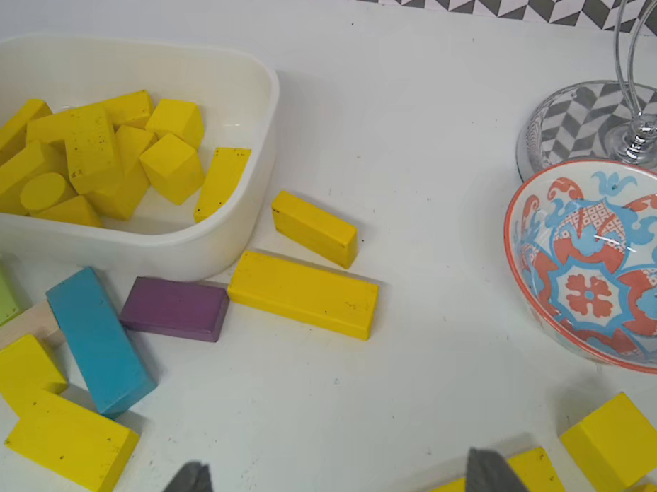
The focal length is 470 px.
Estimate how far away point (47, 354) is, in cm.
27.6
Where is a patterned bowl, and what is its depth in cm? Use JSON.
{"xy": [631, 270], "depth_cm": 29.2}
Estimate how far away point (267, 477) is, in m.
0.248
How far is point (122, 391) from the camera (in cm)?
26.3
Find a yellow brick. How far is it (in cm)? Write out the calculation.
Position in the image: (616, 447)
Edges: (582, 470), (649, 422)
Apparent span = √((649 - 582)² + (470 - 422)²) = 82 px
Actual span ≈ 3.9 cm
Depth = focal length · actual span / apparent span = 470 · 3.9 / 82 = 22.4 cm
